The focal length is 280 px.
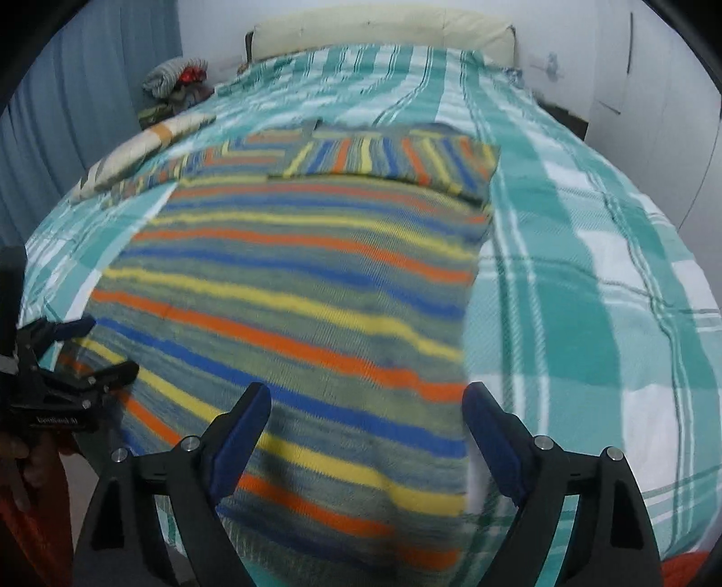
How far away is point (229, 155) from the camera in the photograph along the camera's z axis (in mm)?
334

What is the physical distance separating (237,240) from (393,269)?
12.7cm

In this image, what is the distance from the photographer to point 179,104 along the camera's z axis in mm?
1380

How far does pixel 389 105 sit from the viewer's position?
1.595 ft

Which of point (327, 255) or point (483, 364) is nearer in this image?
point (483, 364)

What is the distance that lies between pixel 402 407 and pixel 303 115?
563mm

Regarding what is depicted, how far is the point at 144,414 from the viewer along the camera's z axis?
120mm

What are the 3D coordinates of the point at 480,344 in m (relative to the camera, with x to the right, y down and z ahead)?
(0.065, 0.020, 0.145)

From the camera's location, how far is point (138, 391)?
129 mm

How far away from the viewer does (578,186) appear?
10.17 inches

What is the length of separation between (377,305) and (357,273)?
0.03 meters

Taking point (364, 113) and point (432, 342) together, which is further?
point (364, 113)

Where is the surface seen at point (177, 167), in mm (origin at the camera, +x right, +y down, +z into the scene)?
(-298, -225, 326)

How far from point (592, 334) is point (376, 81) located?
1.16m

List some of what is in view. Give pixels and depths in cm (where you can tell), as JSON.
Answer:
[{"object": "cream headboard", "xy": [384, 30]}, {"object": "striped knit sweater", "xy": [306, 289], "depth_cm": 16.8}]

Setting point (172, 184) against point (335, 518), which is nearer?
point (335, 518)

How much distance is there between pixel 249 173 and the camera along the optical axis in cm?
28.5

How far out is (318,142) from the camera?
32.6 cm
